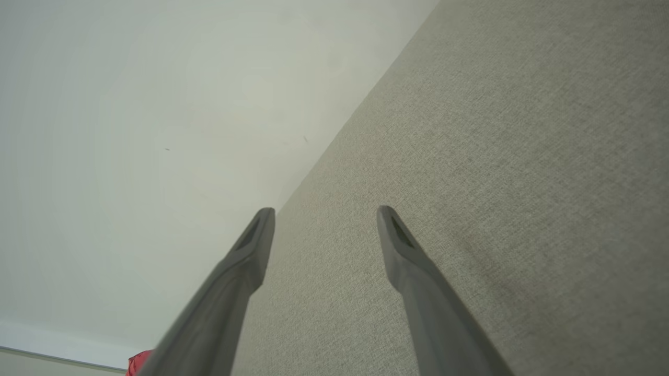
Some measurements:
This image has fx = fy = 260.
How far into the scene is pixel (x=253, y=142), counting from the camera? 0.584 m.
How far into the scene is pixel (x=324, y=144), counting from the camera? 0.603 m.
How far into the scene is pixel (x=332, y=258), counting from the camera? 0.252 m.
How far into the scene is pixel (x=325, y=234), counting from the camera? 0.281 m.
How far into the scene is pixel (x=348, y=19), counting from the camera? 0.467 m.
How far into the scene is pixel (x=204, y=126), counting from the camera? 0.552 m.
